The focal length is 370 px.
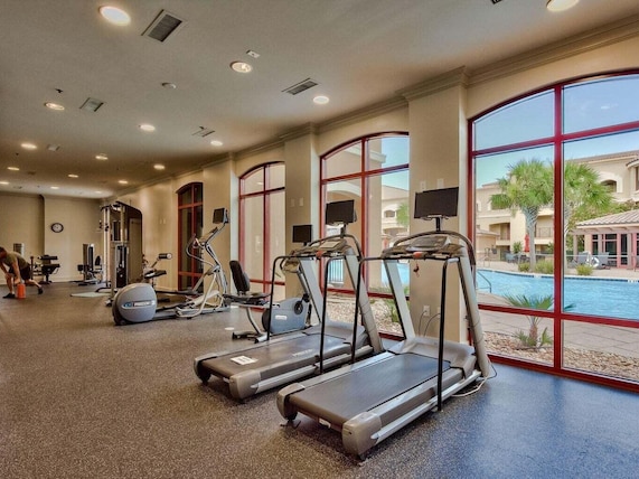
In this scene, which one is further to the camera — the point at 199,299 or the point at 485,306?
the point at 199,299

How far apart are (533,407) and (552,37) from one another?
11.4ft

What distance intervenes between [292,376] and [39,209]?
1537 centimetres

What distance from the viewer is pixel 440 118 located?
453 centimetres

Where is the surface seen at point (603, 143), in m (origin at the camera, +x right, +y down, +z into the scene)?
(2.91, -0.98, 3.65)

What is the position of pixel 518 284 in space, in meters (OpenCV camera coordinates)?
(2.34, 0.53, 4.23)

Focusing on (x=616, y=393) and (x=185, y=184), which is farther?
(x=185, y=184)

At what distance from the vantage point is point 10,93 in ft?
16.4

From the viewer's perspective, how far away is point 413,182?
4802 millimetres

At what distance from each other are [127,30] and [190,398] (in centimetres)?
347

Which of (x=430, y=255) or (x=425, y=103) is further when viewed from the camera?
(x=425, y=103)

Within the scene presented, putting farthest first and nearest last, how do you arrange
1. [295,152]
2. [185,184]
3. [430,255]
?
[185,184] > [295,152] > [430,255]

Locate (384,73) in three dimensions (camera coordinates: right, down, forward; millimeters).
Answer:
(782, -1991, 4377)

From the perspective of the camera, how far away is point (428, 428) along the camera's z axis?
271 centimetres

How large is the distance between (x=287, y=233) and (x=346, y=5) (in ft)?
13.8

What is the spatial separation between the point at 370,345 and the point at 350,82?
129 inches

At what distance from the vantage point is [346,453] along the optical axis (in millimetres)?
2411

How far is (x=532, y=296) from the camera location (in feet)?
13.5

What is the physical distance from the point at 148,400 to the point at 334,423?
1.79 metres

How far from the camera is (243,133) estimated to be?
6.84m

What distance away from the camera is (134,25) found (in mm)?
3466

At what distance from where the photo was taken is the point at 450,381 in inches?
123

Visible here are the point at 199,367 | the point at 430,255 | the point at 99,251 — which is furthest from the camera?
the point at 99,251
